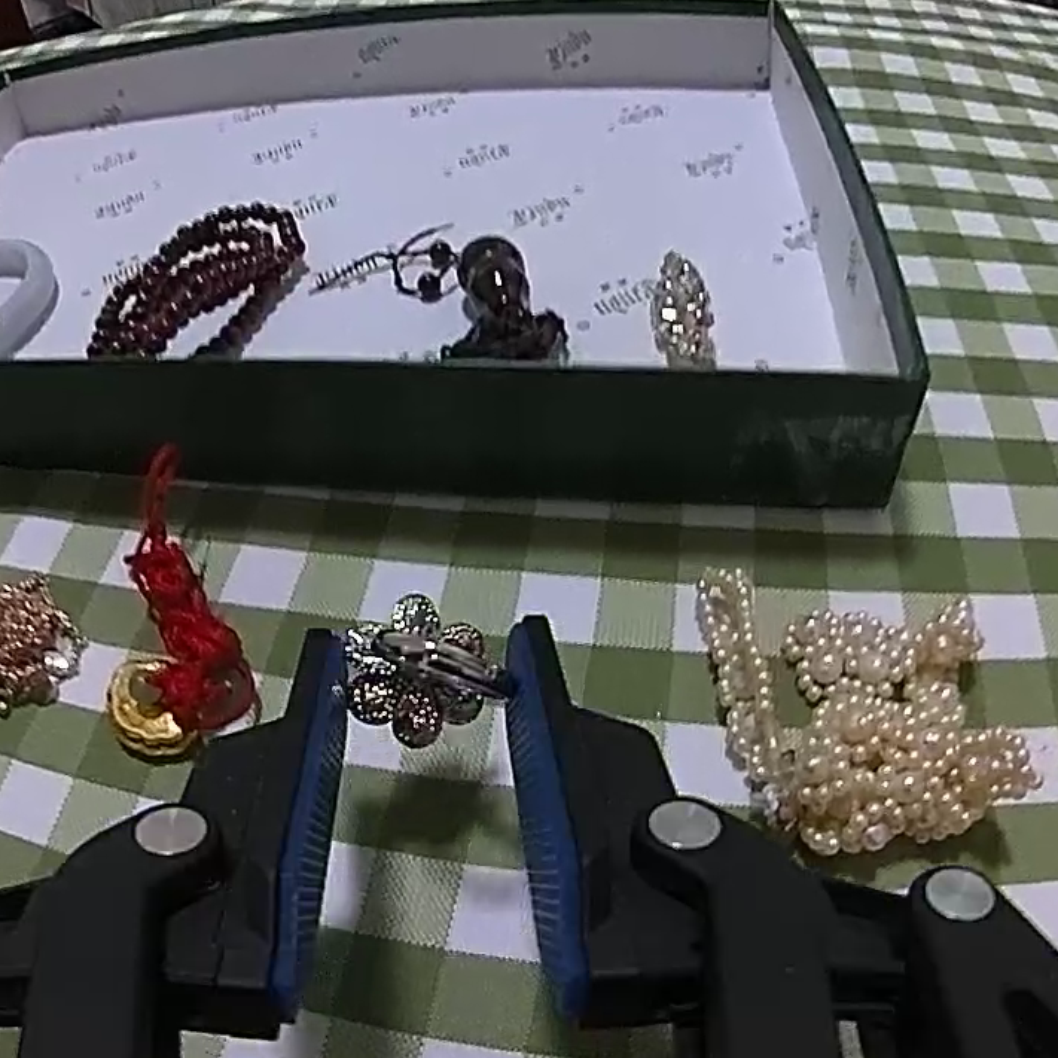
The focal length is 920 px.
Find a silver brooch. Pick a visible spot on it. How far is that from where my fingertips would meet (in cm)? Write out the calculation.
Where the fingertips would meet: pixel (427, 684), depth ≈ 12.9 cm
Silver brooch: pixel (426, 676), depth ≈ 12.1 cm
Ahead = object depth - fingertip depth = 12.1 - 12.9 = -0.8 cm
Right of the fingertips ≈ 0.0 cm
Down from the fingertips ≈ -0.3 cm
Total distance = sqrt(ahead^2 + right^2 + down^2) = sqrt((-0.8)^2 + 0.0^2 + (-0.3)^2) = 0.9 cm
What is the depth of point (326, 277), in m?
0.250
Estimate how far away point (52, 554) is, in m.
0.191
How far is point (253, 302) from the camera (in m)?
0.237
